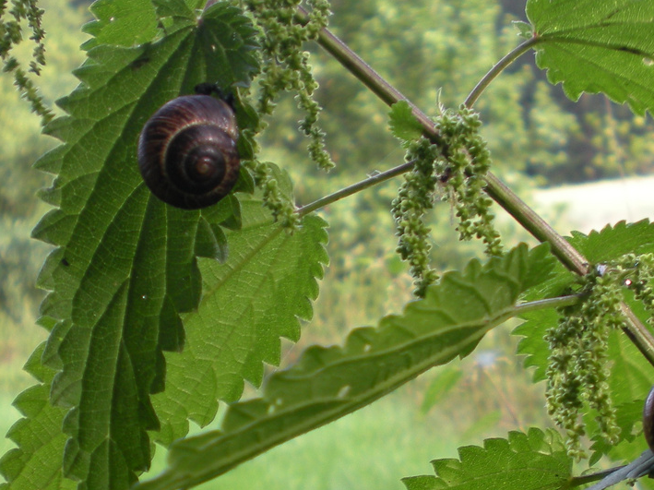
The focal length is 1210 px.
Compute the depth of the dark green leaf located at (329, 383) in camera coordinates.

Approx. 18.5 cm

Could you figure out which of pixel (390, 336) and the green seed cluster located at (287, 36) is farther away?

The green seed cluster located at (287, 36)

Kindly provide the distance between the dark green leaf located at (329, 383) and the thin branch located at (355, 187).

Approx. 6.0 cm

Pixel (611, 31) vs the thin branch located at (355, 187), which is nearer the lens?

The thin branch located at (355, 187)

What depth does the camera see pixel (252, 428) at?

Approx. 17.7 cm

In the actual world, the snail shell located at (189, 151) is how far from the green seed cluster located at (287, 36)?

Approx. 3.3 cm

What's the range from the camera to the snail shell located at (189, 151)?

Approx. 21.5 cm

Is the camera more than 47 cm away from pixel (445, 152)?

No

